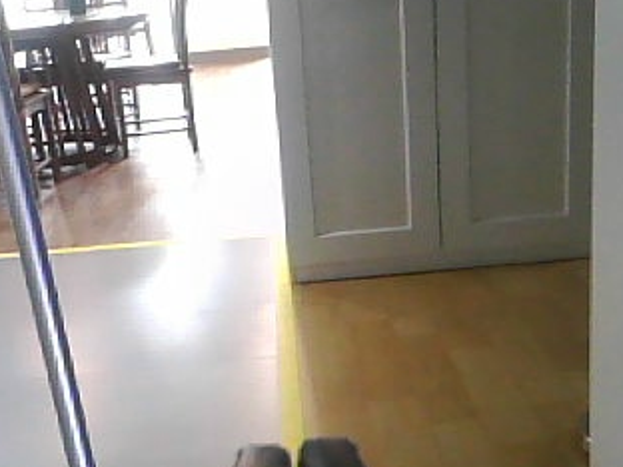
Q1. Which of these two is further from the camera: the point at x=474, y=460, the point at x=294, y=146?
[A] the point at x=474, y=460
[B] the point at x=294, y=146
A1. B

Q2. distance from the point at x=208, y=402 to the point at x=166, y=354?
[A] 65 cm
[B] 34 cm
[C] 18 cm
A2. B

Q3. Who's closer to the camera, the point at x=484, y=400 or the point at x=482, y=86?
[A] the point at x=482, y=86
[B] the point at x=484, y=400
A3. B

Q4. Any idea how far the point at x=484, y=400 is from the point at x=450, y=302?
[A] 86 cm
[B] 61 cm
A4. B

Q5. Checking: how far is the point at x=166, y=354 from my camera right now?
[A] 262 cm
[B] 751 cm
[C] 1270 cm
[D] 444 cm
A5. A

